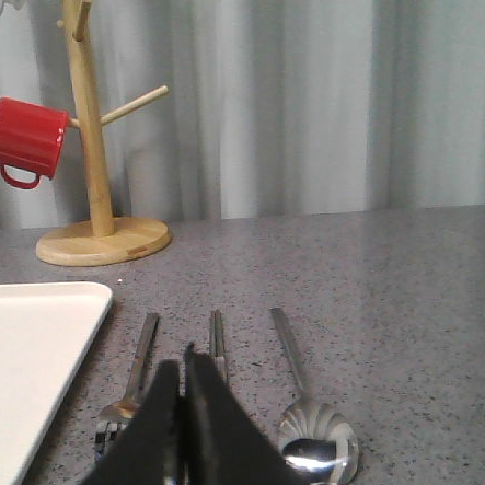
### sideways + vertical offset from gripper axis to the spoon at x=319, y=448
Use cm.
6.2 right and 10.1 down

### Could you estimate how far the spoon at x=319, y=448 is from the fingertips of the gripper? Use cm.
15.7

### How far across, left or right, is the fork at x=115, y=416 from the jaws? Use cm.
3.5 left

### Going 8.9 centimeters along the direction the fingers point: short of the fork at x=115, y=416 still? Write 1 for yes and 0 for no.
1

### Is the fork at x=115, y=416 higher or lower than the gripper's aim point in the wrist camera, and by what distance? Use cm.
10.4 down

